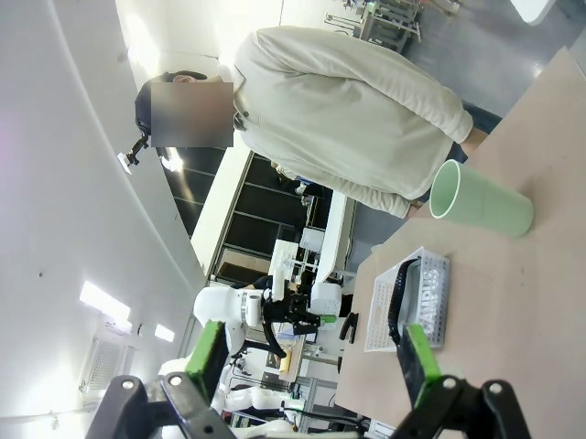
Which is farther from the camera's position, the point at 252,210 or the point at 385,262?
the point at 252,210

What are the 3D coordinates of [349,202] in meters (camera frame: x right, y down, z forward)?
(0.387, -0.162, 2.272)

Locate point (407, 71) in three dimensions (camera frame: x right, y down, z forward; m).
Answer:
(0.260, -0.350, 0.667)

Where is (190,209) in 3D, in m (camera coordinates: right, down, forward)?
(-1.737, -0.272, 5.439)

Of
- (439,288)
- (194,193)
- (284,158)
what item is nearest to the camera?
(439,288)

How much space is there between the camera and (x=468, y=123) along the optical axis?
67.1 centimetres

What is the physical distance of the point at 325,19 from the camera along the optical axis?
3.509m

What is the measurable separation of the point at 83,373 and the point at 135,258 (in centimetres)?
120.7

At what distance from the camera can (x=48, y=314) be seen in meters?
1.713

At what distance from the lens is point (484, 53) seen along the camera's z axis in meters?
1.859

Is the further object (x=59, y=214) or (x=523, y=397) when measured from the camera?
(x=59, y=214)

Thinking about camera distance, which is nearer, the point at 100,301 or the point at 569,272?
the point at 569,272

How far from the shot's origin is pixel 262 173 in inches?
231.21

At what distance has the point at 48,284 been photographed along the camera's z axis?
1.708 metres

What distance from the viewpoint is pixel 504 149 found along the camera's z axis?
1.715ft

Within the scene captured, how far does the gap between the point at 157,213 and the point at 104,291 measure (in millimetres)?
1067

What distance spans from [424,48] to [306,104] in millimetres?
3297

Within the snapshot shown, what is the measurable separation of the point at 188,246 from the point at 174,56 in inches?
104.15

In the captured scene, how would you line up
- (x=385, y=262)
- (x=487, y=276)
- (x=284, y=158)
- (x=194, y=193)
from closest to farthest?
(x=487, y=276) < (x=284, y=158) < (x=385, y=262) < (x=194, y=193)

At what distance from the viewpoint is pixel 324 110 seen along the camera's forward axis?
0.786 meters

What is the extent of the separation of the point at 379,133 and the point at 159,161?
271.2cm

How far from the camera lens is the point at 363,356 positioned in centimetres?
102.8

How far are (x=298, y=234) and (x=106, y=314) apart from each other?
3.895m
